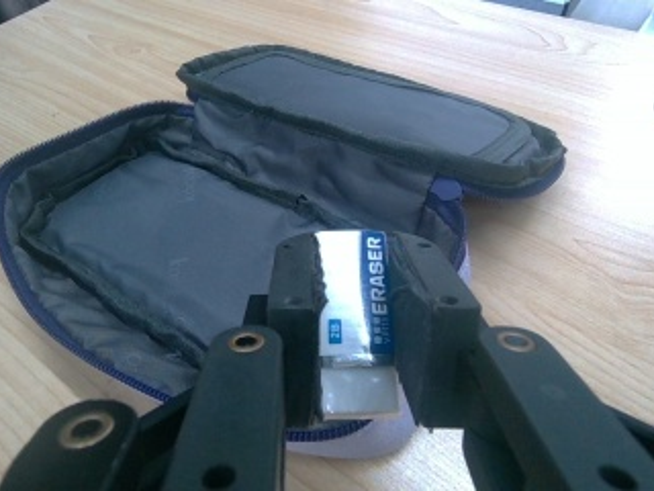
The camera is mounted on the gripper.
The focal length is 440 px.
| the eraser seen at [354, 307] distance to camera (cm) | 10.1 |
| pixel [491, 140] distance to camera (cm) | 21.3 |
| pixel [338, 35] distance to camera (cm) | 35.5 |
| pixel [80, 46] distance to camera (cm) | 37.3 |
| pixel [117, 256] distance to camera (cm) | 21.2 |
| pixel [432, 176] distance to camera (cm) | 19.5 |
